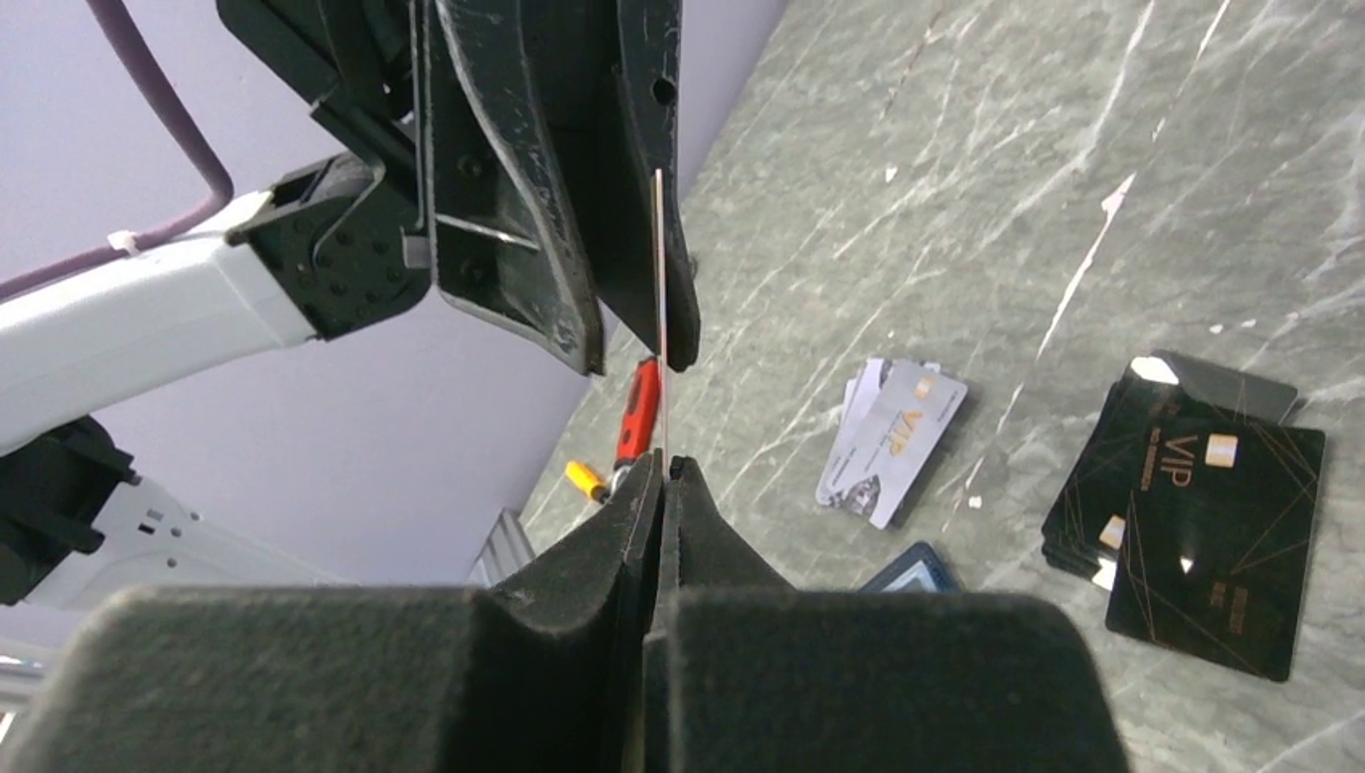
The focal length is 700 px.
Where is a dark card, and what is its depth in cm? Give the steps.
Pixel: (1206, 599)
Edges: (1196, 655), (1236, 419)
Apparent size = sqrt((1236 - 1196)^2 + (655 - 419)^2) = 239 px
Actual size: about 8.6 cm
Distance from the camera = focal length * actual size / apparent size = 700 * 8.6 / 239 = 25.2 cm
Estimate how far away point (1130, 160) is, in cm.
34.1
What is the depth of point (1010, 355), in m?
0.35
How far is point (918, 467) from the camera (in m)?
0.36
